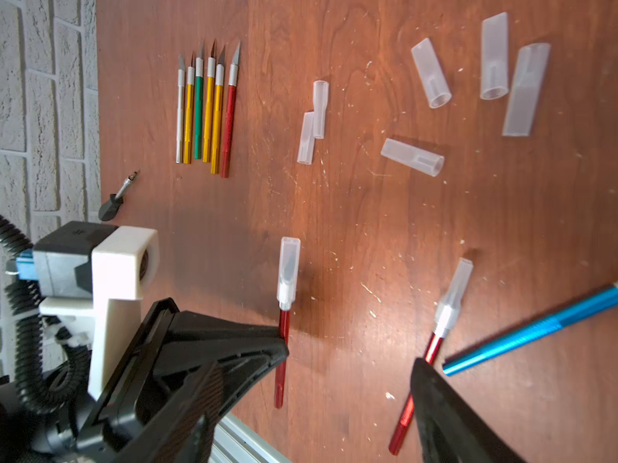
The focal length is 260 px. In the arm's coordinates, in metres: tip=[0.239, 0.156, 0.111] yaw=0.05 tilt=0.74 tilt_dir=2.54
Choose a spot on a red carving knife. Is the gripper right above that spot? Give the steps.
Red carving knife: pixel (284, 323)
Spot straight below the gripper: (407, 300)
Offset right in the image ≈ -0.070 m
Offset up in the image ≈ -0.017 m
Image right, in the arm's axes = (cos(yaw), sin(yaw)) = (cos(0.05), sin(0.05)) = (0.999, 0.050)
Image up, in the arm's axes = (-sin(yaw), cos(yaw)) = (-0.050, 0.999)
Move = offset right × image right + offset up × image up = -0.070 × (0.999, 0.050) + (-0.017) × (-0.050, 0.999) = (-0.069, -0.020) m
Target = tip + move = (0.239, 0.156) + (-0.069, -0.020) = (0.170, 0.136) m
Distance to move = √((-0.069)² + (-0.020)²) = 0.072 m
Lined up (within 0.02 m)? 0.072 ≥ 0.02, so no
